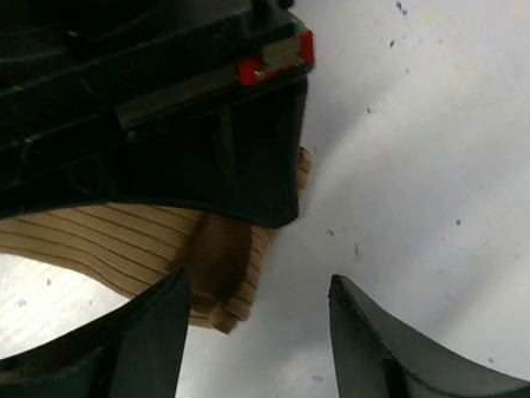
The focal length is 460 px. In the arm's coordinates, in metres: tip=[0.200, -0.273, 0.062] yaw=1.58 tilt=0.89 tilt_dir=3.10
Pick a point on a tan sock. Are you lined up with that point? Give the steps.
Tan sock: at (128, 247)
Going straight down, the gripper lands at: (256, 276)
Error right in the picture ≈ -0.052 m
Error up in the picture ≈ 0.010 m
Picture right, in the arm's axes = (cos(yaw), sin(yaw)) = (cos(1.58), sin(1.58)) = (-0.009, 1.000)
Picture up, in the arm's axes = (-sin(yaw), cos(yaw)) = (-1.000, -0.009)
Move = error right × picture right + error up × picture up = -0.052 × (-0.009, 1.000) + 0.010 × (-1.000, -0.009) = (-0.010, -0.052) m
Goal = tip + move = (0.200, -0.273) + (-0.010, -0.052) = (0.190, -0.325) m
Distance to move = √((-0.010)² + (-0.052)²) = 0.053 m
Lined up (within 0.02 m)? 0.053 ≥ 0.02, so no
